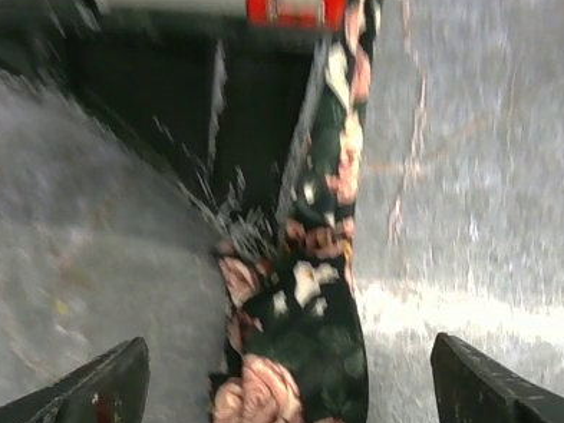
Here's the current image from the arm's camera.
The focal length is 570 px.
From the fingertips, the distance to the fabric near (x=290, y=395) comes to 0.011 meters.
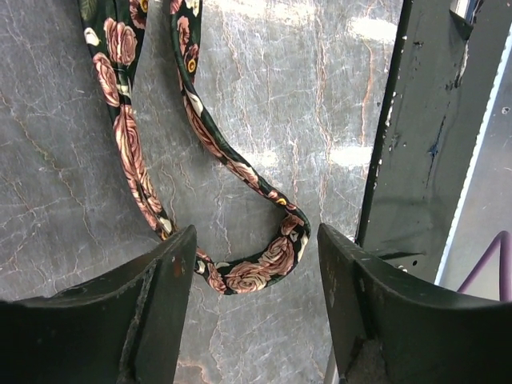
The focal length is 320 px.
From the fingertips, the distance to the fabric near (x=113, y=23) comes to 0.115 meters.
